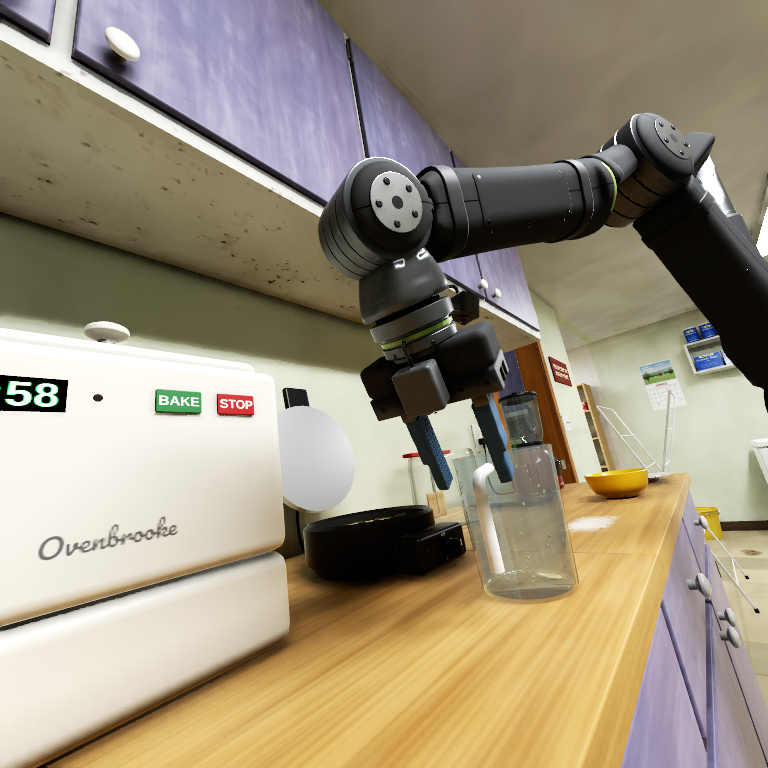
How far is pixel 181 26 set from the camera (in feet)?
1.725

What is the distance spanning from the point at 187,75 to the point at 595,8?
1308 mm

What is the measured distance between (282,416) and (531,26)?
142.0 cm

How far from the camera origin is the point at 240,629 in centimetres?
29.0

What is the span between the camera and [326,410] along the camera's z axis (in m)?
0.932

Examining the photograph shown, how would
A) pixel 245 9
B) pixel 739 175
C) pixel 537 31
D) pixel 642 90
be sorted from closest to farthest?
pixel 245 9, pixel 537 31, pixel 642 90, pixel 739 175

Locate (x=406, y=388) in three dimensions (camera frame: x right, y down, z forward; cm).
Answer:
(1.7, 0.3, 26.2)

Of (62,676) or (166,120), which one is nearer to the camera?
(62,676)

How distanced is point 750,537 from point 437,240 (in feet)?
15.466

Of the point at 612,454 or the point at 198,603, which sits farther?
the point at 612,454

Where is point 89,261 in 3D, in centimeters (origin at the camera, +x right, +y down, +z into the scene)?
(-52.6, -21.9, 62.7)

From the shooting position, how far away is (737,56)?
1286 mm

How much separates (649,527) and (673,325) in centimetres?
459.2

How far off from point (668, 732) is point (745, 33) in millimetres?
2034

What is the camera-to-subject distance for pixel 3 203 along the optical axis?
0.540 meters

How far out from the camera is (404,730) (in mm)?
189

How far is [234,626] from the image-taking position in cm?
28.7

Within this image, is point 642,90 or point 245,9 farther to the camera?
point 642,90

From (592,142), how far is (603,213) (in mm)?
1647

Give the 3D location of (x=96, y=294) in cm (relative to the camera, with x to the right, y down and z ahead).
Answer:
(-50.8, -15.8, 62.1)

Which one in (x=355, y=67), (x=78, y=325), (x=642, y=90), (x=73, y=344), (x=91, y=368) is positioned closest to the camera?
(x=91, y=368)

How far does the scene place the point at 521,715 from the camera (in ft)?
0.612

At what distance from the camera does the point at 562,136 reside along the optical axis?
1.504m
